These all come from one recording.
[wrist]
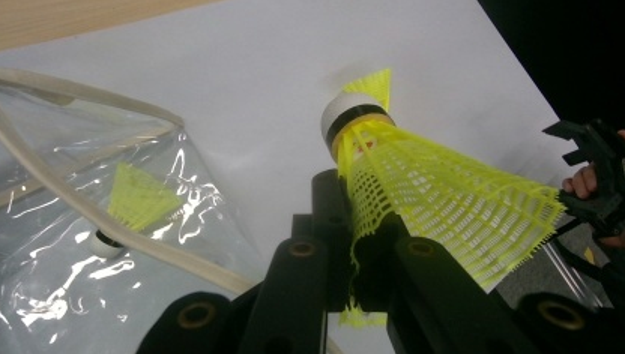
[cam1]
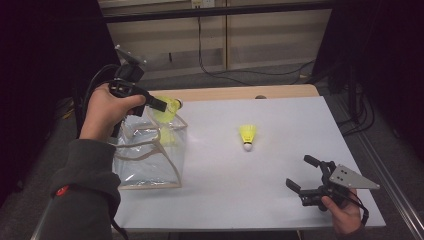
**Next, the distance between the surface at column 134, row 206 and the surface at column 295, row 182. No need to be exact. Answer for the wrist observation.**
about 17 cm

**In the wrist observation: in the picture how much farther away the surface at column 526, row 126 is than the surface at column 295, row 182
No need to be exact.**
about 16 cm

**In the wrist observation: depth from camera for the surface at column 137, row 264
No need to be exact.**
about 30 cm

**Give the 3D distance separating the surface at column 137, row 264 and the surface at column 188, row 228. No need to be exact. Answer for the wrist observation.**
about 5 cm

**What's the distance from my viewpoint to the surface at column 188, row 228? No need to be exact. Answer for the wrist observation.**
about 32 cm

